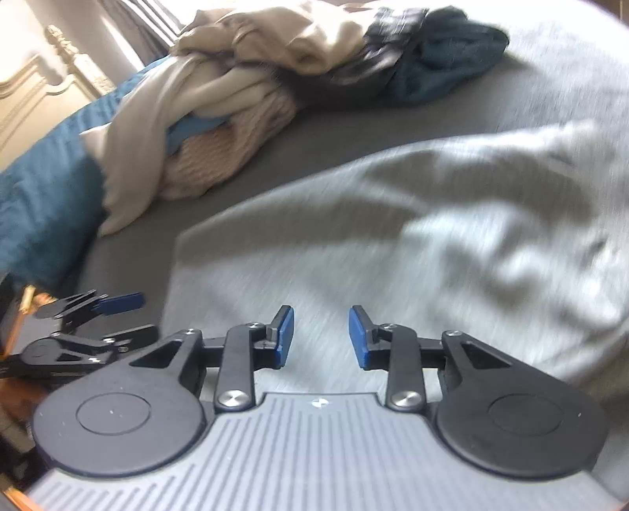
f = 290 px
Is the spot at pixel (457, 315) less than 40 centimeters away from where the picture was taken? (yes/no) Yes.
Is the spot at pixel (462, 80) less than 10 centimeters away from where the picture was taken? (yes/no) No.
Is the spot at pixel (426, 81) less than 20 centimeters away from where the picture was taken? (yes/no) No.
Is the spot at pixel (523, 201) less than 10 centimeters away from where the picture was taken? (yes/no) No.
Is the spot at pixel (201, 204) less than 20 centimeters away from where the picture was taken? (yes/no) No.
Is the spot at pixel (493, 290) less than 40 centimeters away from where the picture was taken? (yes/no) Yes.
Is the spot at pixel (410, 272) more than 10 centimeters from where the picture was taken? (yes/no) Yes.
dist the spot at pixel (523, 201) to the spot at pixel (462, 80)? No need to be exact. 24 centimeters.
